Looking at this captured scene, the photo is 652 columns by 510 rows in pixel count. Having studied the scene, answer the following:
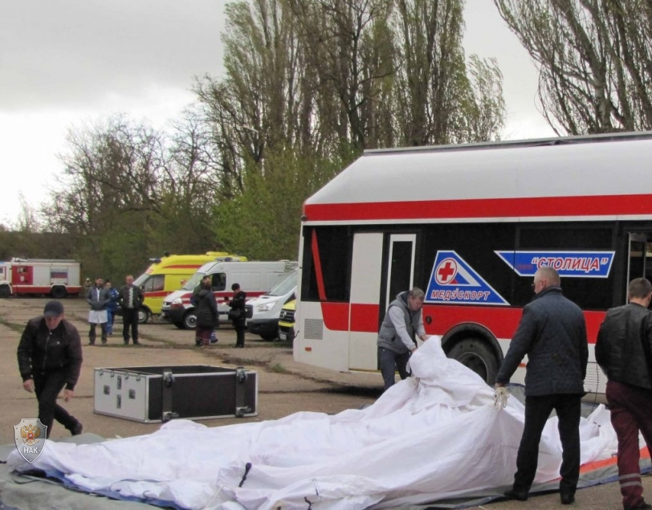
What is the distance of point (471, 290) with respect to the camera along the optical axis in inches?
502

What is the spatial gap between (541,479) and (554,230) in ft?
16.2

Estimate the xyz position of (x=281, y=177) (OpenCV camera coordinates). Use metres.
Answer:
(-1.72, -2.97, 36.31)

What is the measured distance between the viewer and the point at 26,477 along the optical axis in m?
7.68

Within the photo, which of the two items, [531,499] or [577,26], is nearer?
[531,499]

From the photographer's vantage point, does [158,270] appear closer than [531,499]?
No

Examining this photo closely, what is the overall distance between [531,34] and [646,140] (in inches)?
624

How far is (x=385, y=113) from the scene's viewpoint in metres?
36.1

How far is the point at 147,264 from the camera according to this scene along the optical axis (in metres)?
55.4

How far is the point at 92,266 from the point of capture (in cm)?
6175

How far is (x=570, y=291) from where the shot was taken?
38.9ft

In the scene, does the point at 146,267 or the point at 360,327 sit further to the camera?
the point at 146,267

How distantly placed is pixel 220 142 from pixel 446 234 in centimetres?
3611

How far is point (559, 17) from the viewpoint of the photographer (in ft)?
86.3

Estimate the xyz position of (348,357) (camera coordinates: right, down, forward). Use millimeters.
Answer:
(324, 1497, 13844)

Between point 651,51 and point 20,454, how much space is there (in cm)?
2102

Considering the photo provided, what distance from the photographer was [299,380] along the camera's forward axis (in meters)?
17.0

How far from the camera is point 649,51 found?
24453 millimetres

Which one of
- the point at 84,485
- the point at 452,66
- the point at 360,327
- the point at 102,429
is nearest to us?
the point at 84,485

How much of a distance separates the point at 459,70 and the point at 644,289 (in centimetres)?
2887

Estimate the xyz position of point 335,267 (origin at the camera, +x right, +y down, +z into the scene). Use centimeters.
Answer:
(14, 18, 1419)

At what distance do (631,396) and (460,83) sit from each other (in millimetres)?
29190

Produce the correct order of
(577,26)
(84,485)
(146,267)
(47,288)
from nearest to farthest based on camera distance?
1. (84,485)
2. (577,26)
3. (146,267)
4. (47,288)
